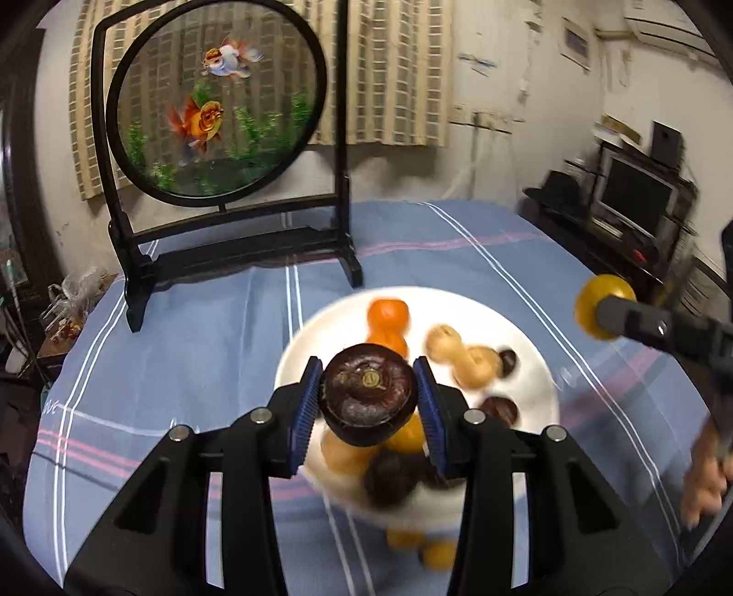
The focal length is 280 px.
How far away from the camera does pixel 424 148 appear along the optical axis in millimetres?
1005

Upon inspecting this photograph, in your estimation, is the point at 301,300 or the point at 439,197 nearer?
the point at 301,300

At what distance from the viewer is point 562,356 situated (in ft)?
0.895

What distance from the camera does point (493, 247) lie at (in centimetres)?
45.8

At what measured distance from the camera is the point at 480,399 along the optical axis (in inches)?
9.27

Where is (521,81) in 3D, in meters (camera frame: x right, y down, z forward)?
(0.705, -0.950, 0.868)

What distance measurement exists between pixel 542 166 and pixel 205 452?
1.591 m

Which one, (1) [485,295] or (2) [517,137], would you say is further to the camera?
(2) [517,137]

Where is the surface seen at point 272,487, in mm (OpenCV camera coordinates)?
(-75, 156, 175)

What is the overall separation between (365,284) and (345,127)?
22.1 centimetres

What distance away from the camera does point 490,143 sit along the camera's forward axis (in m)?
1.039

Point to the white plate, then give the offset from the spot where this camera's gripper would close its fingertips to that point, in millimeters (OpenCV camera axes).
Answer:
(541,390), offset (169, 61, 91)

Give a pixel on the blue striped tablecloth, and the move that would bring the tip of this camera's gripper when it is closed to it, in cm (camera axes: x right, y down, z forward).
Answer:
(183,349), offset (-21.7, 3.5, 15.0)

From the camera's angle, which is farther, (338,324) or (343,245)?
(343,245)

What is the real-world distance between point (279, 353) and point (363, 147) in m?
0.910

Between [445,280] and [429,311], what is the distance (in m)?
0.085

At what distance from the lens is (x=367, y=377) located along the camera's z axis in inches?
4.30

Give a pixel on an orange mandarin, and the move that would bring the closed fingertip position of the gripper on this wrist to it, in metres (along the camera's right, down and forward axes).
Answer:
[387,317], offset (0.022, -0.008, 0.152)

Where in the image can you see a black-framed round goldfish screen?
(220, 110)

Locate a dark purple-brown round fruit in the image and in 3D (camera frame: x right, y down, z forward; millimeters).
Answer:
[369,398], at (1, 41, 103)

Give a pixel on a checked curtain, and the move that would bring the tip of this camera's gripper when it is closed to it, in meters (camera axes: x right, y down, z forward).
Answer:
(394,83), offset (0.089, -0.682, 0.572)

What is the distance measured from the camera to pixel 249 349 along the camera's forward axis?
11.21 inches

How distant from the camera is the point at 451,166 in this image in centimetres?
106.8
